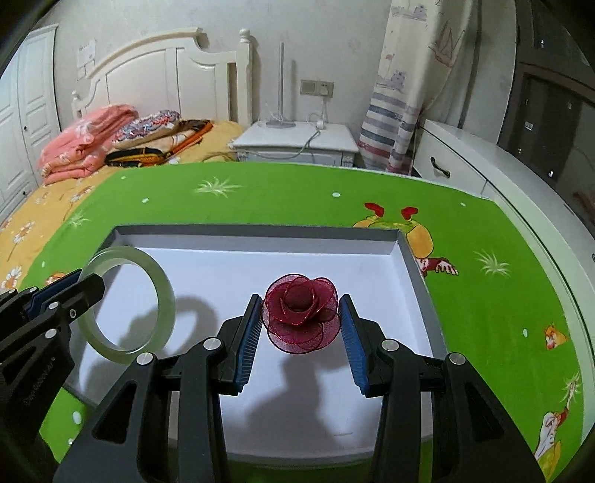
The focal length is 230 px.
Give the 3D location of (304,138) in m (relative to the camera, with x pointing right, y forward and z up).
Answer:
(0.022, 0.916, 0.464)

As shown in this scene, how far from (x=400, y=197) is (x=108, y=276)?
14.60 inches

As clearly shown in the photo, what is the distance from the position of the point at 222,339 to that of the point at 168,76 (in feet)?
4.914

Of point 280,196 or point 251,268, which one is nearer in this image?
point 251,268

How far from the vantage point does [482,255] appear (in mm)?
221

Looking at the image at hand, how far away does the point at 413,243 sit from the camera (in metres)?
0.231

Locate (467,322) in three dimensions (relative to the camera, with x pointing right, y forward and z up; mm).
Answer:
(152, 159, -70)

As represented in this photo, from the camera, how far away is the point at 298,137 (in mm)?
924

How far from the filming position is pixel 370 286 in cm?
18.5

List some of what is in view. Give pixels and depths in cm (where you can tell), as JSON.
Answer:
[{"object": "box", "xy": [257, 232], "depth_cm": 19.7}, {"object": "dark red mesh flower", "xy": [301, 316]}]

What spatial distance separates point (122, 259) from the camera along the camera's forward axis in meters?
0.117

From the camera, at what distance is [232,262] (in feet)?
0.650

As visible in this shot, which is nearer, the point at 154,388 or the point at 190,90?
the point at 154,388

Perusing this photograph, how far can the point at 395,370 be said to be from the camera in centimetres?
6.1

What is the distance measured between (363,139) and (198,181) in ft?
2.738

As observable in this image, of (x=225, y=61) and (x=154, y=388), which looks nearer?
(x=154, y=388)

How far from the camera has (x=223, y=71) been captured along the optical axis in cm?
91.1

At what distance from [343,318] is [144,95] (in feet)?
5.333
